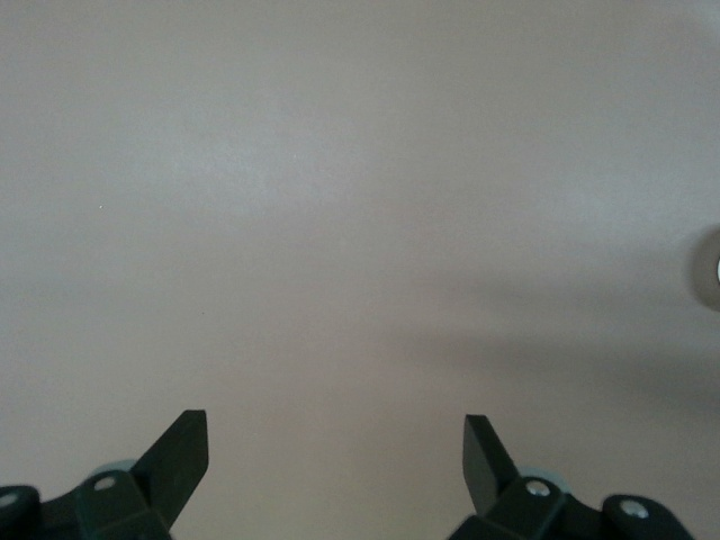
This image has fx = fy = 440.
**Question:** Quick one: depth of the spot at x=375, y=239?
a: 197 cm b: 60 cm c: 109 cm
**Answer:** b: 60 cm

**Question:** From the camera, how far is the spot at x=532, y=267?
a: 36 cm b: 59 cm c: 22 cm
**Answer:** b: 59 cm

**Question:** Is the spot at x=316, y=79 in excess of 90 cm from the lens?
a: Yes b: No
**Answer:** b: No

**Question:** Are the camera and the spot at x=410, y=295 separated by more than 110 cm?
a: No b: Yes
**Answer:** a: No

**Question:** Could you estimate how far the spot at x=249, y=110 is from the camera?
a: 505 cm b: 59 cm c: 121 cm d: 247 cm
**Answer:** b: 59 cm

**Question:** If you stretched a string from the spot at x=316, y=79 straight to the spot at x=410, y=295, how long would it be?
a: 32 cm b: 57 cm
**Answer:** a: 32 cm

